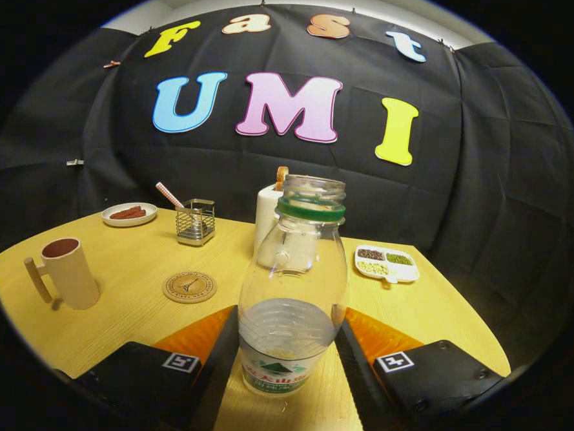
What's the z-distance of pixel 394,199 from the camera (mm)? 689
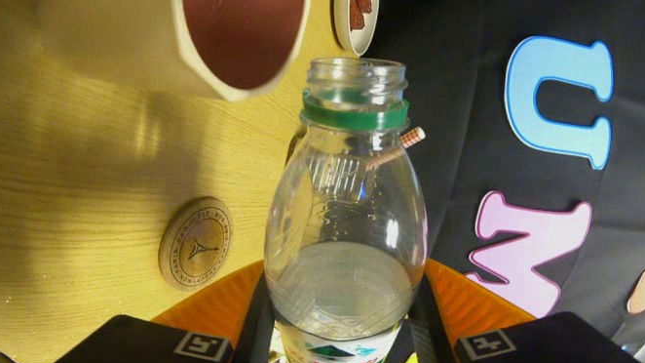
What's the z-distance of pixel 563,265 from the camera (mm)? 548
